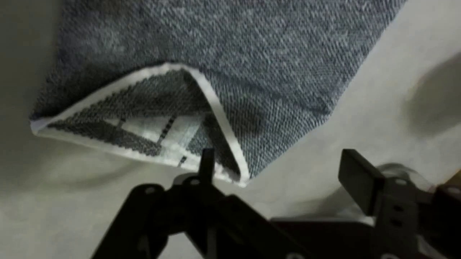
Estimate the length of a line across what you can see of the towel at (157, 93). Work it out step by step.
Actual size ≈ 25.4 cm
Endpoints: (39, 93), (341, 93)
Size in pixels = 341 − 39 = 302 px
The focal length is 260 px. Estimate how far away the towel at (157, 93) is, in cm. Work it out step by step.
Depth = focal length × actual size ÷ size in pixels = 260 × 25.4 ÷ 302 = 21.9 cm
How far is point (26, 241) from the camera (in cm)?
30.8
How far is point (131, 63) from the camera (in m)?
0.205
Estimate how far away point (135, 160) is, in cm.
27.9
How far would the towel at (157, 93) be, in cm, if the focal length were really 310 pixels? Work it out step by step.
Depth = focal length × actual size ÷ size in pixels = 310 × 25.4 ÷ 302 = 26.1 cm
